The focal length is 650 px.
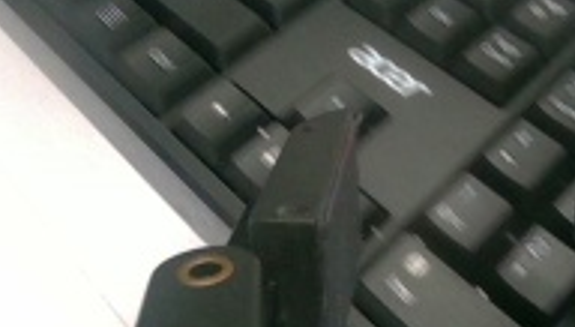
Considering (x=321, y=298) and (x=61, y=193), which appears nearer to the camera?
(x=321, y=298)

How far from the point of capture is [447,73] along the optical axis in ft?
0.52

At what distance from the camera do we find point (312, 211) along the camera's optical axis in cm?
7.5

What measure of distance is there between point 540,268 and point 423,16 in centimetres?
7.3

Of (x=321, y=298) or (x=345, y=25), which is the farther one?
(x=345, y=25)

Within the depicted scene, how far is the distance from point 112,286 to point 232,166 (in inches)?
1.58

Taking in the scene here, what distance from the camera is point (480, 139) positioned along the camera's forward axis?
14.4 cm

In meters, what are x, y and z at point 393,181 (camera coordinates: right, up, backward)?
(0.024, -0.004, -0.143)

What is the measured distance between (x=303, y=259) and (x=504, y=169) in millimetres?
75

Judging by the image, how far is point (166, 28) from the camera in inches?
7.30

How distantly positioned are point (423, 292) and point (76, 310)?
3.16 inches

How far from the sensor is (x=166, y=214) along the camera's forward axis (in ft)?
0.55

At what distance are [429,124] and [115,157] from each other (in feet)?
0.28

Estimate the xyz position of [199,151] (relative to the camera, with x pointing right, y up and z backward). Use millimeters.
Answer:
(-20, 3, -158)

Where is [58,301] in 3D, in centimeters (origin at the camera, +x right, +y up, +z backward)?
(-5.0, -3.1, -16.1)

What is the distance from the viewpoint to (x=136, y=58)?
0.17 metres

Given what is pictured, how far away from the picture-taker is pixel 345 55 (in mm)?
165

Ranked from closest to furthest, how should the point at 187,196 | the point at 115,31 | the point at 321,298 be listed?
the point at 321,298 → the point at 187,196 → the point at 115,31

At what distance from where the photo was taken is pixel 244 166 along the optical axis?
0.15 metres

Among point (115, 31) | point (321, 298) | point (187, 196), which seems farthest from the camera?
point (115, 31)

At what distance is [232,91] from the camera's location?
161mm

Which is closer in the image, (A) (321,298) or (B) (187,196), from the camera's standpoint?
(A) (321,298)
